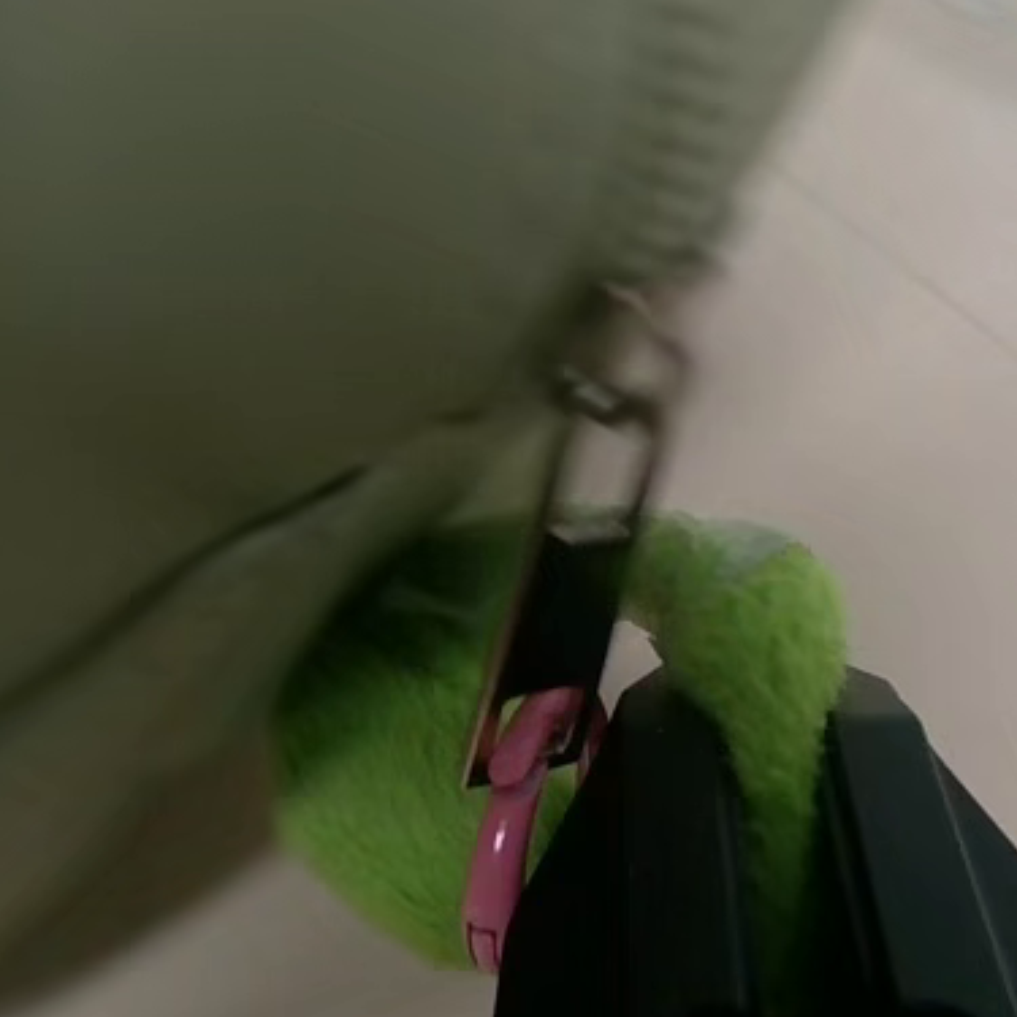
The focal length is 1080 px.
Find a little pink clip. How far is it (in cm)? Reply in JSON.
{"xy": [551, 714], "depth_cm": 9.4}
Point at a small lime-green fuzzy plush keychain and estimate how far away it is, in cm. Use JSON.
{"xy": [739, 608], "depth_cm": 7.6}
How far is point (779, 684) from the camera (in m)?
0.073
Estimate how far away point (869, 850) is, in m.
0.065
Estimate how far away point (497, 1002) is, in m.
0.061
